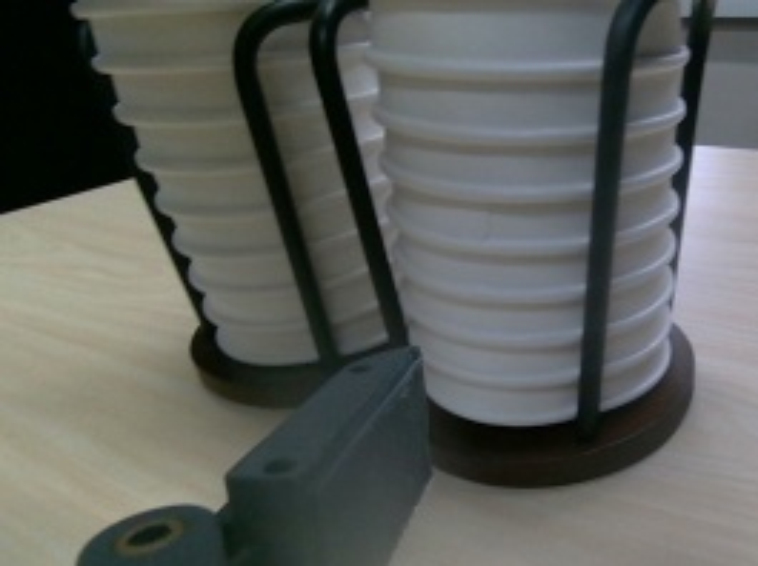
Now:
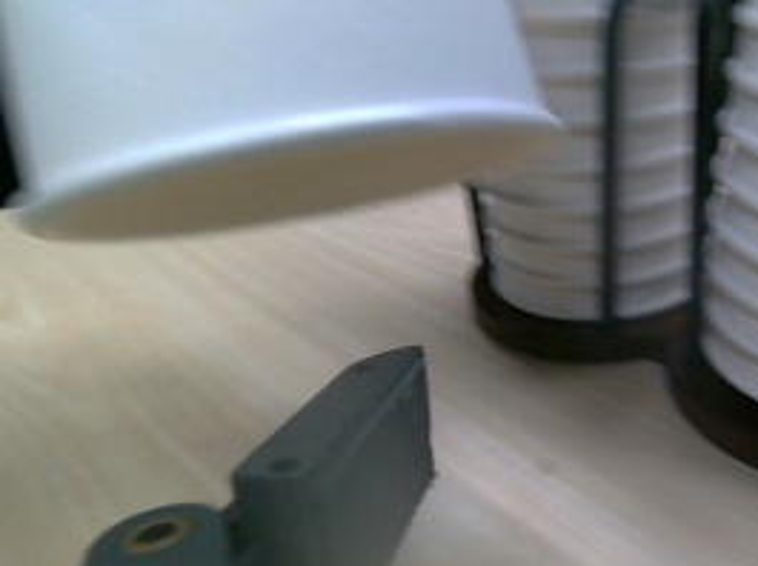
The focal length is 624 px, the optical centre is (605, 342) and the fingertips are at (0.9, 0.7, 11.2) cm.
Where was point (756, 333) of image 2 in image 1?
[445, 352]
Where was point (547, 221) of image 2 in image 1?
[249, 269]
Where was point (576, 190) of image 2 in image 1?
[266, 236]
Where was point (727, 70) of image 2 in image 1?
[359, 109]
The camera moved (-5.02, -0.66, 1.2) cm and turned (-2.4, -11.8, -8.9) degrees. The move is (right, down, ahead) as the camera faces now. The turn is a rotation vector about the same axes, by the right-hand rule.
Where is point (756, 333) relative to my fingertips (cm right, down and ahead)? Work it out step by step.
Same point in image 1: (445, 352)
Lens distortion: small
Without the rotation = (445, 352) rotated by (2.4, 11.8, 8.9) degrees = (579, 312)
Disparity in x = 579 − 756 = -177 px
Pixels from centre = 579 − 605 = -26 px
Depth = (focal length × move right − pixels from centre × move ahead) / disparity = (624 × (-5.02) − (-26) × 1.2) / (-177) = (-3132.48 − (-31.2)) / (-177) = -3101.28 / (-177) = 17.5 cm
Right of the camera = (x − centre x) × depth / focal length = (756 − 605) × 17.5 / 624 = 4.2 cm
Down from the camera = (y − centre y) × depth / focal length = (333 − 342) × 17.5 / 624 = -0.3 cm
Offset = (right, down, depth) − fingertips = (4.2, -0.3, 17.5) − (0.9, 0.7, 11.2) = (3.3, -1.0, 6.3) cm
Between the fingers? no
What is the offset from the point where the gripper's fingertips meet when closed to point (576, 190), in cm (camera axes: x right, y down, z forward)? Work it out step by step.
Same point in image 1: (266, 236)
Lens distortion: small
Without the rotation = (266, 236) rotated by (2.4, 11.8, 8.9) degrees = (435, 180)
Disparity in x = 435 − 576 = -141 px
Pixels from centre = 435 − 605 = -170 px
Depth = (focal length × move right − pixels from centre × move ahead) / disparity = (624 × (-5.02) − (-170) × 1.2) / (-141) = (-3132.48 − (-204)) / (-141) = -2928.48 / (-141) = 20.8 cm
Right of the camera = (x − centre x) × depth / focal length = (576 − 605) × 20.8 / 624 = -1.0 cm
Down from the camera = (y − centre y) × depth / focal length = (190 − 342) × 20.8 / 624 = -5.1 cm
Offset = (right, down, depth) − fingertips = (-1.0, -5.1, 20.8) − (0.9, 0.7, 11.2) = (-1.9, -5.8, 9.6) cm
Between the fingers? no
